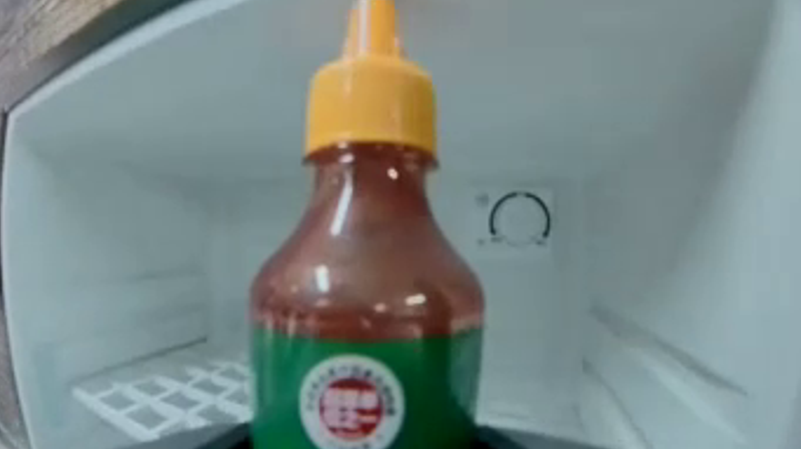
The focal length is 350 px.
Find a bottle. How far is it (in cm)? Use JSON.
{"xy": [365, 304], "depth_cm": 6.1}
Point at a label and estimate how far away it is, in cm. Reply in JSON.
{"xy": [360, 429], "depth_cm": 6.1}
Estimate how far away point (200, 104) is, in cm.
16.2
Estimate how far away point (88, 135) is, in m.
0.19
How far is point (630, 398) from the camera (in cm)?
13.4
